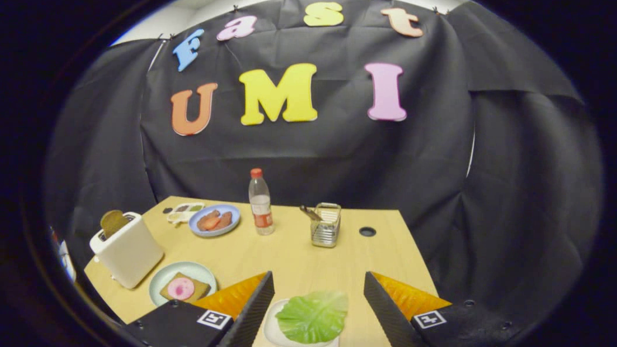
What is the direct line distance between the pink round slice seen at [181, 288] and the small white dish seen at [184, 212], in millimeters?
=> Around 485 millimeters.
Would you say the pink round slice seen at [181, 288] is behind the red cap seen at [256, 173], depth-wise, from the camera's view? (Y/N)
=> N
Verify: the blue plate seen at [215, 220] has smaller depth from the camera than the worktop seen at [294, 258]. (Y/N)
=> N
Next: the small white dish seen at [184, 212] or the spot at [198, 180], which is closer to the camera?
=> The small white dish seen at [184, 212] is in front.
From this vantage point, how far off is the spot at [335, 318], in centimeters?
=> The depth is 24.8 centimeters.
